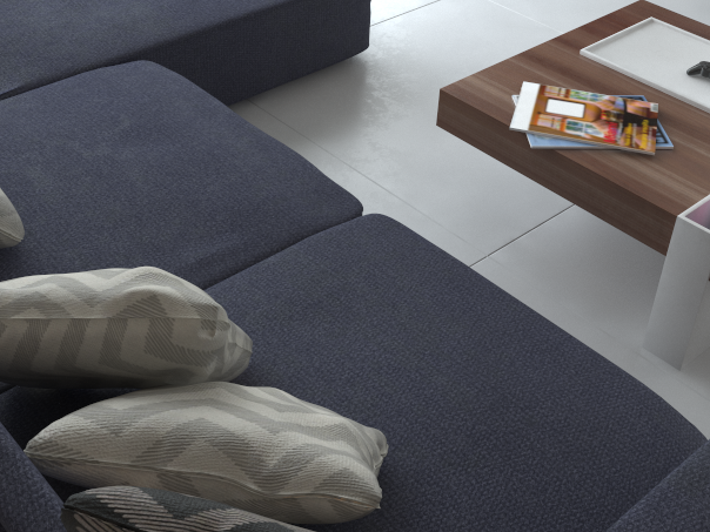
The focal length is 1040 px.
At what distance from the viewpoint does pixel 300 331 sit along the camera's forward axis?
177cm

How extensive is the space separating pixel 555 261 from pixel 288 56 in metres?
1.00

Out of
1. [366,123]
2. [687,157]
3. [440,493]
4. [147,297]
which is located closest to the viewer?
[147,297]

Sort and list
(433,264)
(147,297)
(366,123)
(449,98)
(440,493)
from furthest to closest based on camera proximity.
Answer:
1. (366,123)
2. (449,98)
3. (433,264)
4. (440,493)
5. (147,297)

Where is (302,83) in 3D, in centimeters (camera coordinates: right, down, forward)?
(-16, -54, 305)

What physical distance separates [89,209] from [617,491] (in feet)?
3.55

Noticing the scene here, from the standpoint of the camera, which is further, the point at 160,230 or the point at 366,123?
the point at 366,123

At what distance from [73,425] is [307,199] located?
0.96 m

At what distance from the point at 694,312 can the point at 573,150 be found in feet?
1.33

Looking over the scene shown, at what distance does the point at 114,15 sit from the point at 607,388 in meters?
1.62

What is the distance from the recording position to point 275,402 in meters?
1.34

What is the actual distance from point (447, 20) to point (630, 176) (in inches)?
57.7

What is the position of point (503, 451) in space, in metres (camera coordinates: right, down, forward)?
(0.22, 0.27, 1.58)

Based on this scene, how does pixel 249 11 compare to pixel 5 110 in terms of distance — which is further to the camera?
pixel 249 11

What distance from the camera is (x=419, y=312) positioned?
1.82 meters

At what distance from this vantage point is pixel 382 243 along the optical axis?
1988 mm

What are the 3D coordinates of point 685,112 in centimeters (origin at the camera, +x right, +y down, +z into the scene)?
(75, -35, 235)

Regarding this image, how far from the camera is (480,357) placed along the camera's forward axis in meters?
1.74

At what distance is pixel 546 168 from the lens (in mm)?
2238

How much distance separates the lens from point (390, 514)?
4.87 ft

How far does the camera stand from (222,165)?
215cm

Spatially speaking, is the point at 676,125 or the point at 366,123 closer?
the point at 676,125

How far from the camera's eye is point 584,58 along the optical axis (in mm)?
2529
